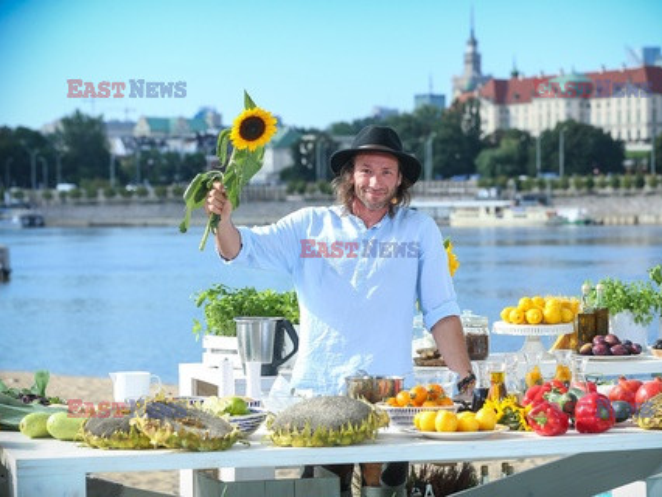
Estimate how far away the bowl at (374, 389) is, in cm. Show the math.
Edges: (346, 383), (403, 387)
Physical size ≈ 15.2 cm
Apparent size = √((403 − 346)² + (387 − 383)²) = 57 px
Focal length ≈ 1590 px
Distance from the camera = focal length × physical size / apparent size = 1590 × 15.2 / 57 = 424.0 cm
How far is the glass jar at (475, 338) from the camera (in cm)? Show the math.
Edges: (470, 310), (480, 360)
Physical size ≈ 19.2 cm
Apparent size = √((480 − 470)² + (360 − 310)²) = 51 px
Distance from the camera = focal length × physical size / apparent size = 1590 × 19.2 / 51 = 598.6 cm
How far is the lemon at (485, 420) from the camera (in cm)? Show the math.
Edges: (486, 407), (486, 431)
Physical size ≈ 5.9 cm
Apparent size = 431 − 407 = 24 px
Distance from the camera = focal length × physical size / apparent size = 1590 × 5.9 / 24 = 390.9 cm
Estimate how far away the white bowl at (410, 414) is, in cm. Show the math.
Edges: (376, 407), (456, 407)
Physical size ≈ 20.2 cm
Apparent size = 456 − 376 = 80 px
Distance from the camera = focal length × physical size / apparent size = 1590 × 20.2 / 80 = 401.5 cm
